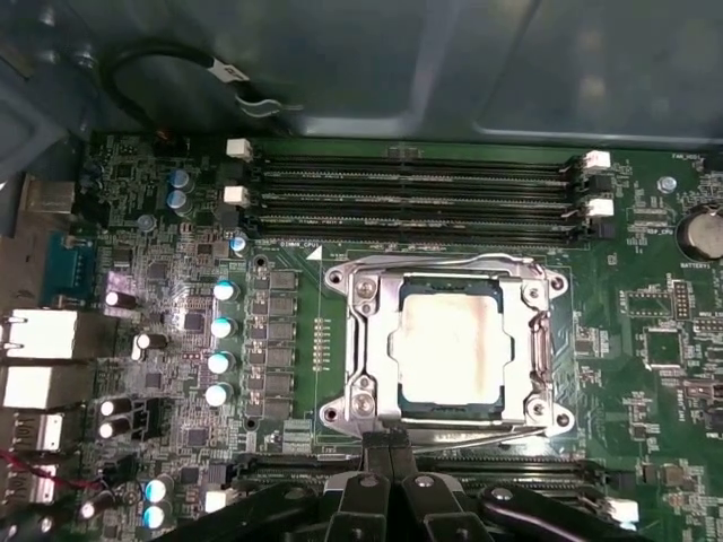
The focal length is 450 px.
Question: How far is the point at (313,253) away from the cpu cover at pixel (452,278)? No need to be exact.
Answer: It comes to 6 cm.

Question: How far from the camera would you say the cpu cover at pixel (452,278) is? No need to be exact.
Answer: That's 19 cm.

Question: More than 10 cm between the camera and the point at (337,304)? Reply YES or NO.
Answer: YES

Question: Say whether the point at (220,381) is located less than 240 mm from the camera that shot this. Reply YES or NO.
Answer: YES

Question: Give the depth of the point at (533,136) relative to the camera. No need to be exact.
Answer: Its depth is about 19 cm.

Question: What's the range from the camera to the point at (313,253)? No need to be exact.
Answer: Depth: 19 cm.

